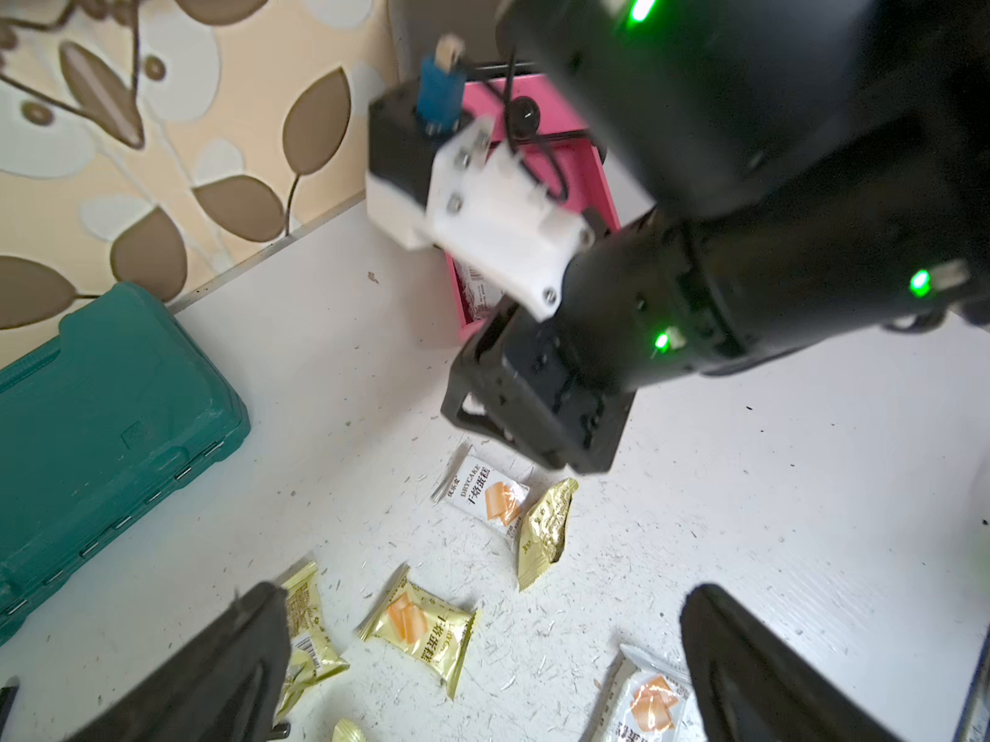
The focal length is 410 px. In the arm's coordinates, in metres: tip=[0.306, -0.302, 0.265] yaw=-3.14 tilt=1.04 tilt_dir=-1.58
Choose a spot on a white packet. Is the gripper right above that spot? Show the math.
White packet: at (484, 493)
Going straight down, the gripper lands at: (481, 636)
Error right in the picture ~ 0.001 m
Error up in the picture ~ 0.093 m
Picture right, in the arm's axes = (cos(yaw), sin(yaw)) = (cos(-3.14), sin(-3.14)) = (-1.000, -0.002)
Picture up, in the arm's axes = (-sin(yaw), cos(yaw)) = (0.002, -1.000)
Move = error right * picture right + error up * picture up = 0.001 * (-1.000, -0.002) + 0.093 * (0.002, -1.000) = (-0.001, -0.093) m
New position = tip + move = (0.306, -0.302) + (-0.001, -0.093) = (0.305, -0.395) m
Distance to move = sqrt((-0.001)**2 + (-0.093)**2) = 0.093 m
Lined up (within 0.02 m)? 0.093 >= 0.02, so no
